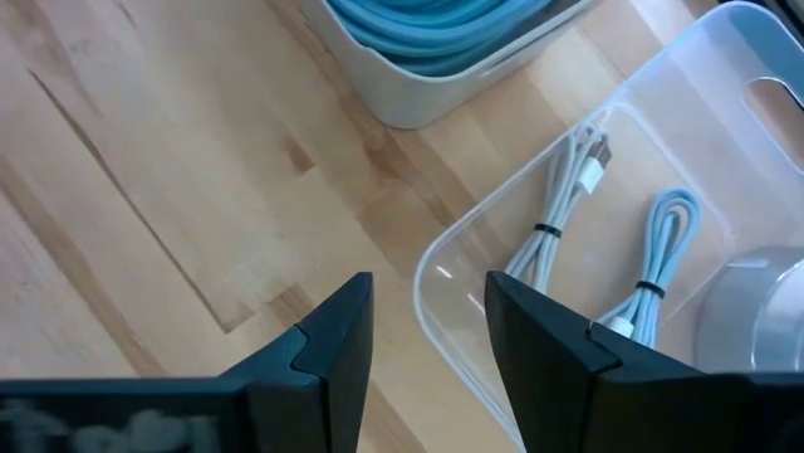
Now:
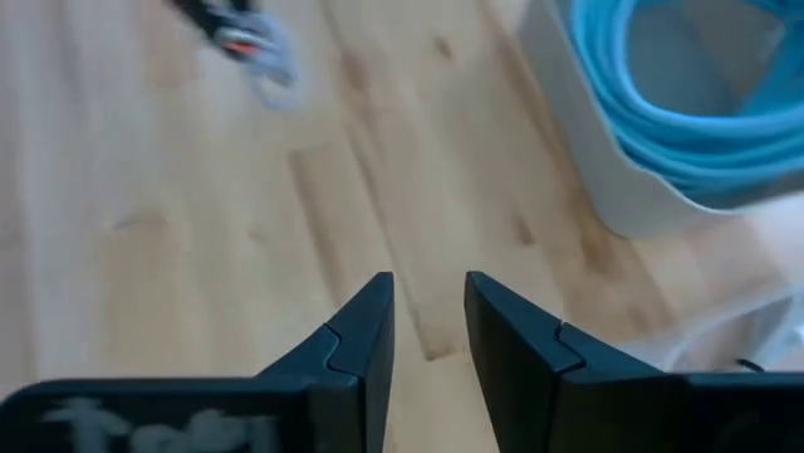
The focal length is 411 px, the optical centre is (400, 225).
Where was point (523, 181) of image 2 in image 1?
[283, 97]
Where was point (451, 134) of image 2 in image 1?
[181, 61]
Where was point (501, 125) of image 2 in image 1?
[240, 34]
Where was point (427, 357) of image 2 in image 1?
[225, 329]
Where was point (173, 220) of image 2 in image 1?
out of view
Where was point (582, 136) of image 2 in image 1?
[321, 24]
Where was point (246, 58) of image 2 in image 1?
out of view
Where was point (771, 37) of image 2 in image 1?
out of view
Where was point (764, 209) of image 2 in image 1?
[541, 59]
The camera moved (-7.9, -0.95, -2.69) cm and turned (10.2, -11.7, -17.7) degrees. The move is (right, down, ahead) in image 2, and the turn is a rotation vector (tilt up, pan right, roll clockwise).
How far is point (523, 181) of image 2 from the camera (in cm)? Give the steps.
Match in image 1: (283, 97)
Lens distortion: small
With the camera's turn undone = (283, 97) rotated by (-10.2, 11.7, 17.7) degrees = (402, 161)
Parallax in x = 402 − 523 = -121 px
Pixels from centre = 402 − 400 = 2 px
Depth = (focal length × move right − pixels from centre × move ahead) / parallax = (411 × (-7.9) − 2 × (-2.69)) / (-121) = (-3246.9 − (-5.38)) / (-121) = -3241.52 / (-121) = 26.8 cm
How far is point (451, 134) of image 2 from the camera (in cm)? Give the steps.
Match in image 1: (181, 61)
Lens distortion: small
With the camera's turn undone = (181, 61) rotated by (-10.2, 11.7, 17.7) degrees = (328, 110)
Parallax in x = 328 − 451 = -123 px
Pixels from centre = 328 − 400 = -72 px
Depth = (focal length × move right − pixels from centre × move ahead) / parallax = (411 × (-7.9) − (-72) × (-2.69)) / (-123) = (-3246.9 − 193.68) / (-123) = -3440.58 / (-123) = 28.0 cm
